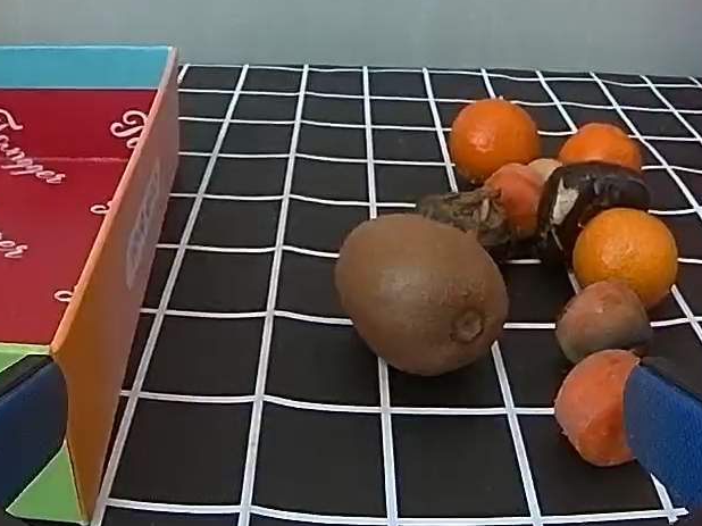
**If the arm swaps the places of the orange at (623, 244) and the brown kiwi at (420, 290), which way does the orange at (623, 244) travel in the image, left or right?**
Left

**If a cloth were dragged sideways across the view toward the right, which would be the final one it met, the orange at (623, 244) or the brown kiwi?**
The orange

